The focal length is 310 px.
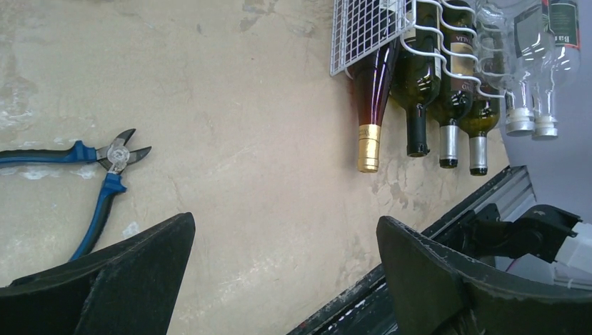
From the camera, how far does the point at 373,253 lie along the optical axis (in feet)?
1.478

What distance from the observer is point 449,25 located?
1.516ft

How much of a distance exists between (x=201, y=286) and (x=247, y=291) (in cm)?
5.2

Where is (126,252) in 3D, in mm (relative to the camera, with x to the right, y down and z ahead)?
(-51, 26, 93)

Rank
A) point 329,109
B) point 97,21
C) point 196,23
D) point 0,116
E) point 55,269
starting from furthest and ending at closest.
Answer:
1. point 329,109
2. point 196,23
3. point 97,21
4. point 0,116
5. point 55,269

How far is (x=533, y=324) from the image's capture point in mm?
50

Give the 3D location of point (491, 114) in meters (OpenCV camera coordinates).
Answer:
(0.359, -0.097, 0.556)

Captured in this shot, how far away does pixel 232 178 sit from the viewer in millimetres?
352

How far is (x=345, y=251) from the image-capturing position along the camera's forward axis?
423 millimetres

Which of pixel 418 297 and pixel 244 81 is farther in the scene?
pixel 244 81

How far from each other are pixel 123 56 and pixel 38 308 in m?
0.311

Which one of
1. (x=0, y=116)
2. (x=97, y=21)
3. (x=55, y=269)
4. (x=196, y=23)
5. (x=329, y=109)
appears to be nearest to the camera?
(x=55, y=269)

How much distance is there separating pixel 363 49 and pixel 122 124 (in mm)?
295

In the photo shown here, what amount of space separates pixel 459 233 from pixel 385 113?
0.870ft

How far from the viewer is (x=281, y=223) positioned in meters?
0.378

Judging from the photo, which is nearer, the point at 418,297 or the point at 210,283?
the point at 418,297

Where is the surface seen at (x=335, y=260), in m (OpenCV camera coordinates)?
(0.054, 0.125, 0.413)

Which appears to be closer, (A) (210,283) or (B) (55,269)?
(B) (55,269)

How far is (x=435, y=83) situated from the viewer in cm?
46.3

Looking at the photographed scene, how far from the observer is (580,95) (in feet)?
2.024

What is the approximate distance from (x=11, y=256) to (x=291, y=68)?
1.137 ft

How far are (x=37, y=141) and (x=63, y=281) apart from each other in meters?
0.262

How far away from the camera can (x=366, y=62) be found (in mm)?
421
